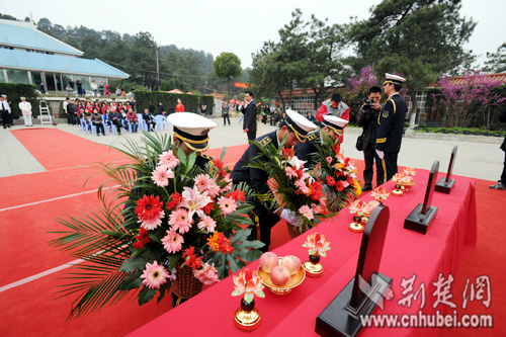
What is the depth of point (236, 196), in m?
1.430
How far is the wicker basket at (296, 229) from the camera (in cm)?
220.9
